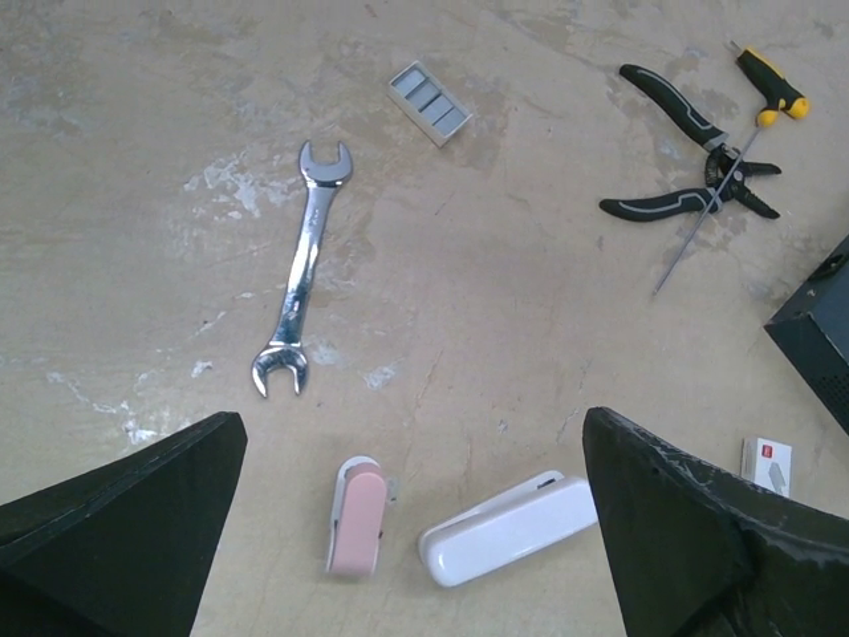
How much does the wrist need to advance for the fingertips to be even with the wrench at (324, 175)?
24.2 cm ahead.
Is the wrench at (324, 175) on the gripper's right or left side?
Left, no doubt.
